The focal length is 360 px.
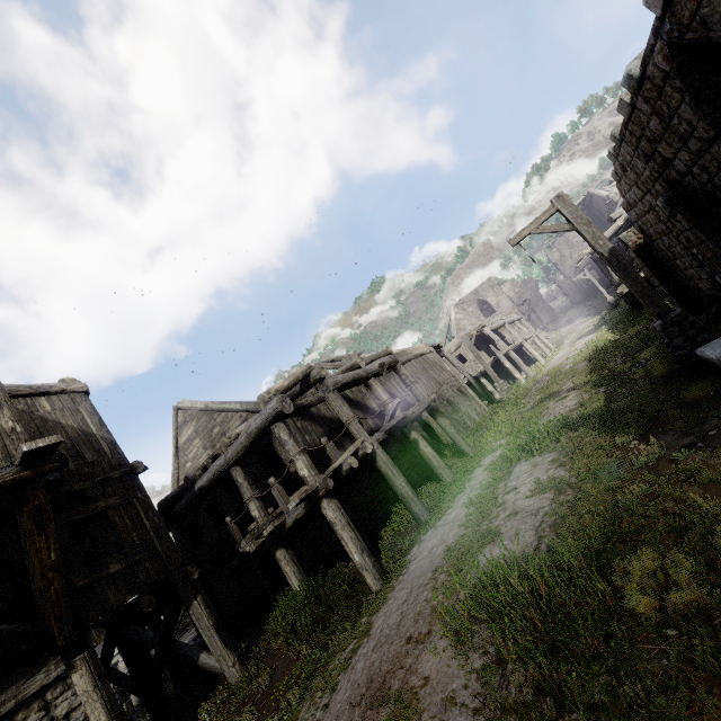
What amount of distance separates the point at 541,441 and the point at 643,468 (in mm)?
2565

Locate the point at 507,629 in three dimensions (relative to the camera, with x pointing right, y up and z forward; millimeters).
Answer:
(1601, -2926, 3926)

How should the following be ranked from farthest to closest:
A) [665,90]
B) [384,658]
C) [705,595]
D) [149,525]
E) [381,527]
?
1. [381,527]
2. [149,525]
3. [665,90]
4. [384,658]
5. [705,595]

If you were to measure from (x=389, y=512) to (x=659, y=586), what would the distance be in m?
9.28

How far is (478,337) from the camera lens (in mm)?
32406

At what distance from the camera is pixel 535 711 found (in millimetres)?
2998

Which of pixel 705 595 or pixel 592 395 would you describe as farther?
pixel 592 395

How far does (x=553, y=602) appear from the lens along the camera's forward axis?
3674 millimetres

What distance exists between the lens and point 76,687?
6.13 m

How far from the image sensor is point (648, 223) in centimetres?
1112

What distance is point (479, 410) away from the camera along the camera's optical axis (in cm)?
2219

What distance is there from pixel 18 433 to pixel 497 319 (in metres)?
31.9

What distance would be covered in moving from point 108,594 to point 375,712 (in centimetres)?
618

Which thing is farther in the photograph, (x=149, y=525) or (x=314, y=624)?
(x=149, y=525)

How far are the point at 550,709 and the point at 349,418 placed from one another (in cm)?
784

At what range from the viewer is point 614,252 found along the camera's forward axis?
796cm

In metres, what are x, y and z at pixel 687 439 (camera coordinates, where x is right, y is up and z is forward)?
(4.96, -1.20, 5.47)

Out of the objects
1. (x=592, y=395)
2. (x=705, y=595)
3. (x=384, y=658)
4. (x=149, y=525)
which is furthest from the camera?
(x=592, y=395)

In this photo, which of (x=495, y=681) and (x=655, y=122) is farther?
(x=655, y=122)

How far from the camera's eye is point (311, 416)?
12977 millimetres

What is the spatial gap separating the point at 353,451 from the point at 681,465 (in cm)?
665

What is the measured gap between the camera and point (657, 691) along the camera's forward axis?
270cm

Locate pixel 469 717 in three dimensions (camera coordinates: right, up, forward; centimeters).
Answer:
(102, -333, 337)
